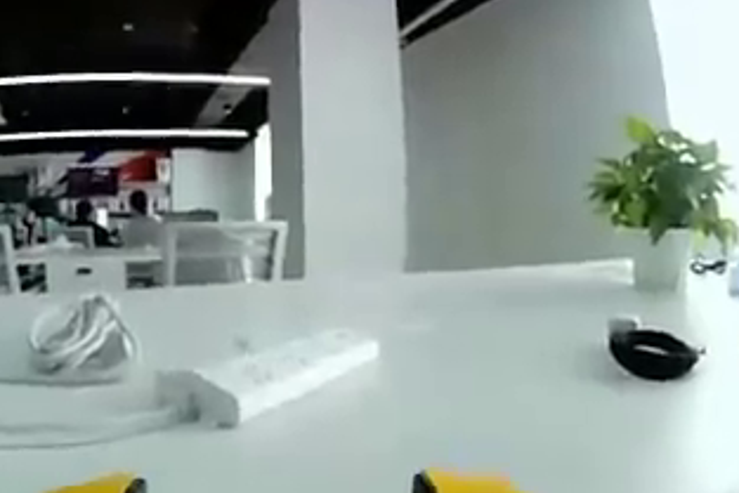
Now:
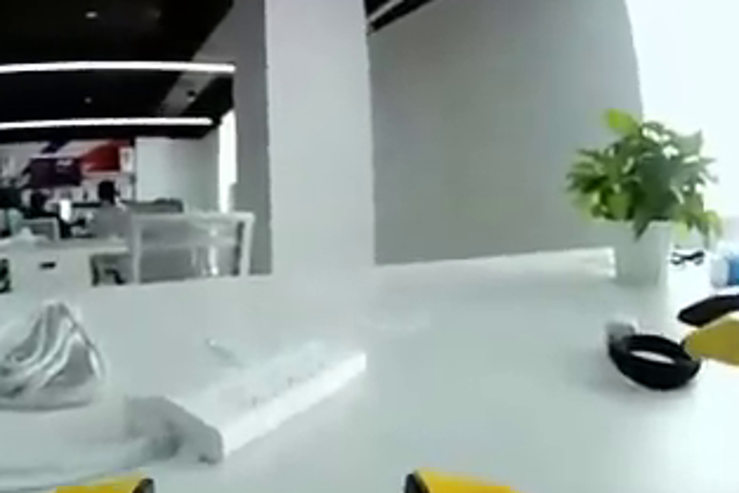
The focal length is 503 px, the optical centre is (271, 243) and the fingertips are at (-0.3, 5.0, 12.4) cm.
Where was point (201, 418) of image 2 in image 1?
[223, 388]
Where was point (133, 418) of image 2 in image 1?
[162, 390]
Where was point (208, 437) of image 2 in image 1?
[227, 406]
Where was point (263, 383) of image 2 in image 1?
[277, 363]
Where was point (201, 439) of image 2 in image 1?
[221, 409]
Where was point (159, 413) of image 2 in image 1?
[185, 386]
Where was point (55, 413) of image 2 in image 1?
[89, 388]
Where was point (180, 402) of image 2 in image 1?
[205, 374]
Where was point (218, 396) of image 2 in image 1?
[239, 370]
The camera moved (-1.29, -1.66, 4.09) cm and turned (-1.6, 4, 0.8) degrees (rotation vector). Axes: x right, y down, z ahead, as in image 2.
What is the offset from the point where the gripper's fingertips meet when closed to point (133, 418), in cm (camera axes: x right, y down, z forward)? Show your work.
Match in image 1: (162, 390)
Lens distortion: too large to triangulate
Depth ≈ 32.4 cm
Right of the camera ≈ -9.6 cm
Down from the camera ≈ 12.1 cm
Offset = (right, down, depth) - fingertips = (-9.6, 12.1, 32.4) - (-0.3, 5.0, 12.4) = (-9.3, 7.1, 20.0) cm
Between the fingers? no
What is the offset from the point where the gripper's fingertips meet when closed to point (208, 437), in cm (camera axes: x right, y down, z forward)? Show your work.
Match in image 1: (227, 406)
Lens distortion: too large to triangulate
Depth ≈ 28.7 cm
Right of the camera ≈ -3.8 cm
Down from the camera ≈ 11.7 cm
Offset = (right, down, depth) - fingertips = (-3.8, 11.7, 28.7) - (-0.3, 5.0, 12.4) = (-3.5, 6.7, 16.3) cm
Between the fingers? no
